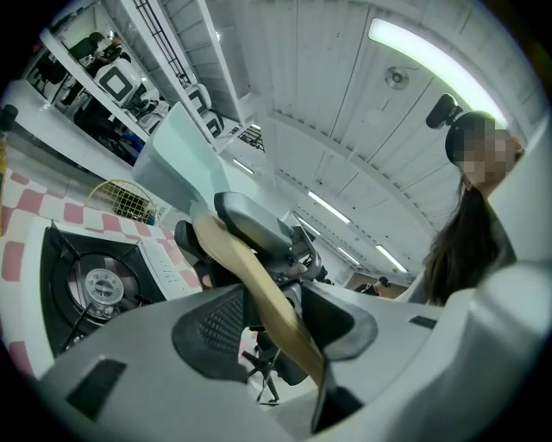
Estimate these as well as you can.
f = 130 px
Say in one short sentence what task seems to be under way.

The gripper seems to be holding a spatula near a stove, perhaps for a cooking task.

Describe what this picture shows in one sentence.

A fisheye view from a gripper shows a wooden-handled utensil with a pale green head, a gas stove on a pink-and-white checked surface, and a person with long dark hair under a white ceiling with strip lights.

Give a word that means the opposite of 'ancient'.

Modern

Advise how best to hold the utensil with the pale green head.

Grip it firmly by its wooden handle.

Camera-to-handle at (259, 285) range? Answer in a sentence.

The depth of the handle at (259, 285) is 0.08 metres.

